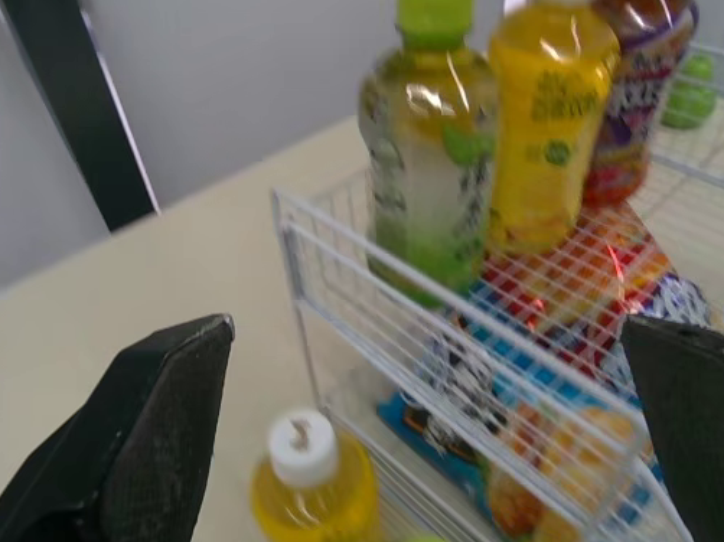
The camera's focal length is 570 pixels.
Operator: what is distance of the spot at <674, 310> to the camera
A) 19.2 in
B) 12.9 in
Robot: B)
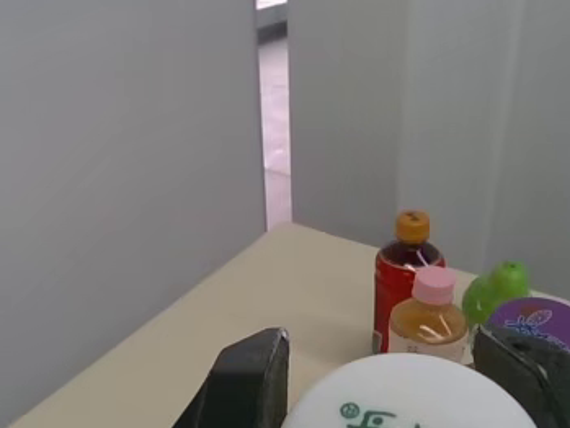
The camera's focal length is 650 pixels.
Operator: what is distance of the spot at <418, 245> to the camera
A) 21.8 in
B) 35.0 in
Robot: A)
